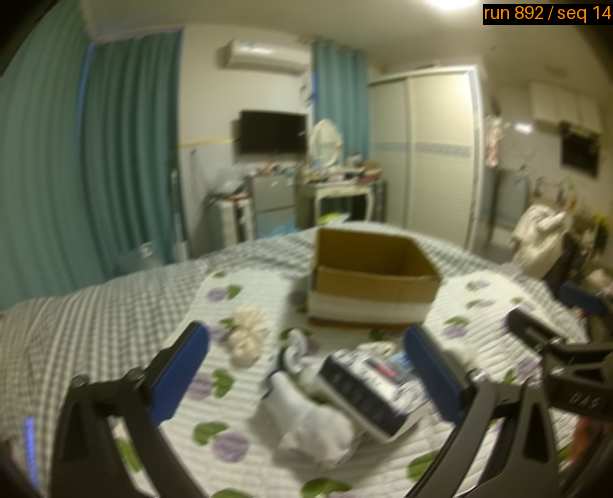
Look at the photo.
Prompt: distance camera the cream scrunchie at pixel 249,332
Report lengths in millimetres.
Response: about 327 mm

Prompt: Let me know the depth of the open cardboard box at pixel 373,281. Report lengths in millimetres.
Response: about 331 mm

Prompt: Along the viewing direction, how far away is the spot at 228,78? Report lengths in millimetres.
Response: about 1631 mm

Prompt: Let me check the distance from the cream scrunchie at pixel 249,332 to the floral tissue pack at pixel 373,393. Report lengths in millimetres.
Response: about 203 mm

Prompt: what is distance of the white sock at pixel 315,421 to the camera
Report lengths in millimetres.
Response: about 192 mm

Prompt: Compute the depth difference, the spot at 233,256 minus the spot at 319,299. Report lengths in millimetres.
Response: about 219 mm

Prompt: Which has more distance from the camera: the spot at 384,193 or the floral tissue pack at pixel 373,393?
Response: the spot at 384,193

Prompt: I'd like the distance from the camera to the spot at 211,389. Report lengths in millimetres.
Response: about 261 mm

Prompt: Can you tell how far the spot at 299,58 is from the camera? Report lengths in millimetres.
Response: about 1757 mm

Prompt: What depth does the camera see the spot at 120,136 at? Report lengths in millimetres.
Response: about 1321 mm

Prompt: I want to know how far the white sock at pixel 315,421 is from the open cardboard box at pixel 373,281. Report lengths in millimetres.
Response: about 209 mm

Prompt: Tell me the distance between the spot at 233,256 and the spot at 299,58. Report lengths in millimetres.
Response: about 2326 mm

